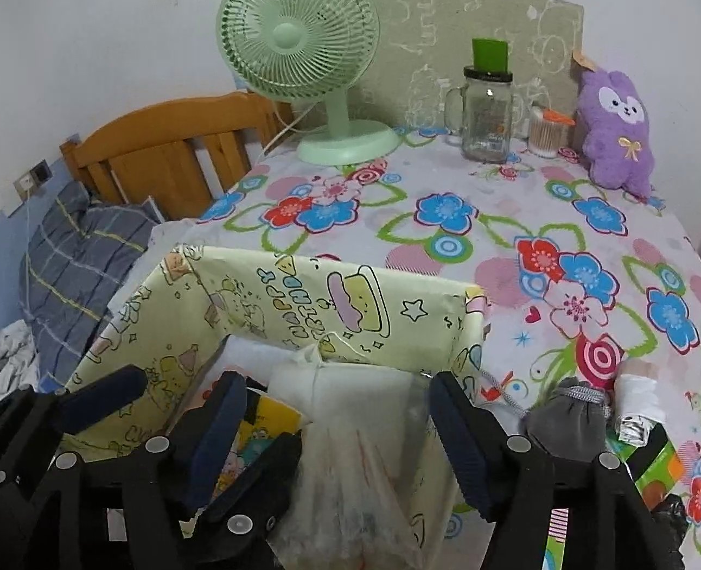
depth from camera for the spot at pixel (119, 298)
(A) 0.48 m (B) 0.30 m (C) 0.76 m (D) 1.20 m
(A) 0.48 m
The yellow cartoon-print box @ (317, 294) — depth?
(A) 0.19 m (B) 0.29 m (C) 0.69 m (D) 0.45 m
(A) 0.19 m
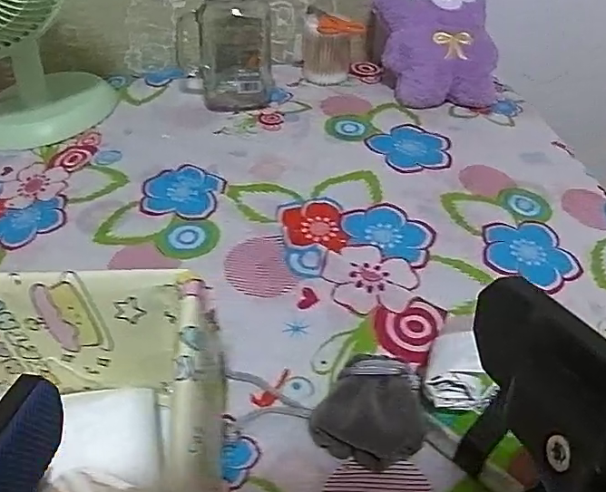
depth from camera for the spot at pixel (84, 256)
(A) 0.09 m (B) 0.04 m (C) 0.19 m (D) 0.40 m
(D) 0.40 m
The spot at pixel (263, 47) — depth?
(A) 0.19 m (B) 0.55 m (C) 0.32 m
(B) 0.55 m
